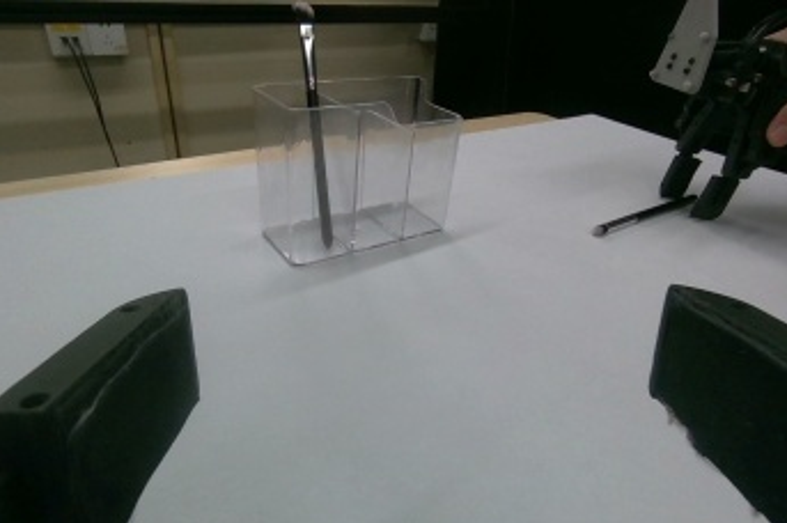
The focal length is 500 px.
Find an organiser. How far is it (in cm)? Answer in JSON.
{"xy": [388, 143], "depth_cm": 30.7}
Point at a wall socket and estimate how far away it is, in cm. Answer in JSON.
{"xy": [102, 40], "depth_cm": 122.4}
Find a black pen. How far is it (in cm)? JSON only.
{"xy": [680, 203], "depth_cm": 44.3}
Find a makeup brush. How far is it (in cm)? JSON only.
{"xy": [324, 203], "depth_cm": 30.4}
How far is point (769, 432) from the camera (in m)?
0.067
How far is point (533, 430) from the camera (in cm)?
22.2
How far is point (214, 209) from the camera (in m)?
0.382
